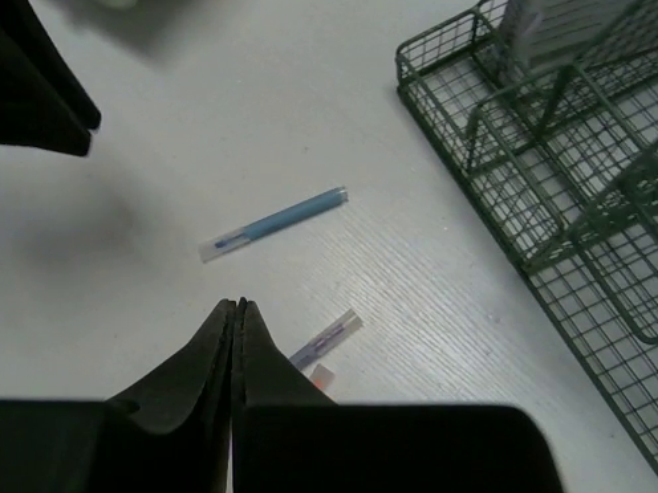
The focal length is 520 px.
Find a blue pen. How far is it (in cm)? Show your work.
Pixel: (334, 198)
Edge pixels: (201, 254), (346, 192)
Apparent span = √((346 - 201)² + (254 - 192)²) = 158 px
True span ≈ 12.0 cm
Depth = focal length · true span / apparent span = 520 · 12.0 / 158 = 39.5 cm
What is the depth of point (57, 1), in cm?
52.4
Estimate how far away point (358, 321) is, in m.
0.36
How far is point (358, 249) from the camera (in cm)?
37.8
